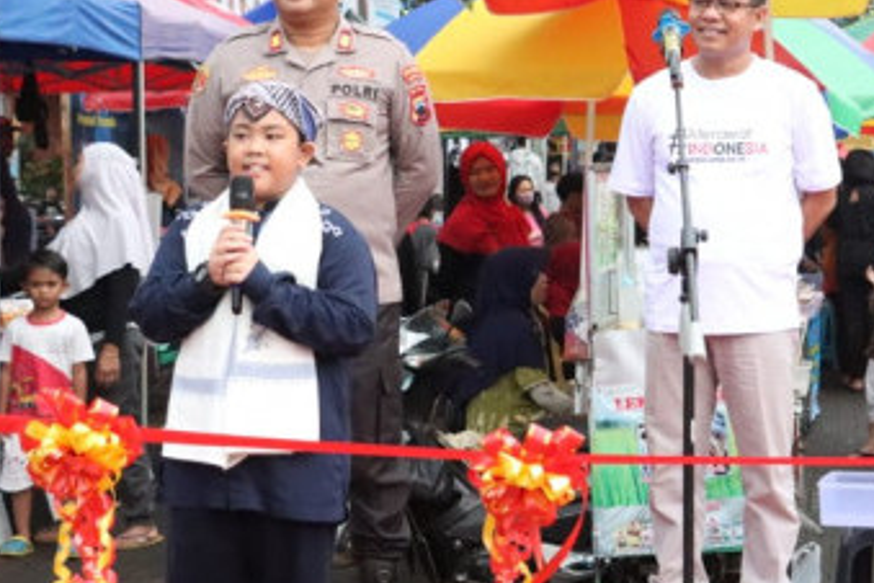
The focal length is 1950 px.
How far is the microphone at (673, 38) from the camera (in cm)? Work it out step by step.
Opposite edges: (666, 9), (666, 68)
Real size across the view ≈ 13.1 cm
Size in pixels = 68 - 9 = 59 px
Distance = focal length * real size / size in pixels = 1950 * 13.1 / 59 = 433.0 cm
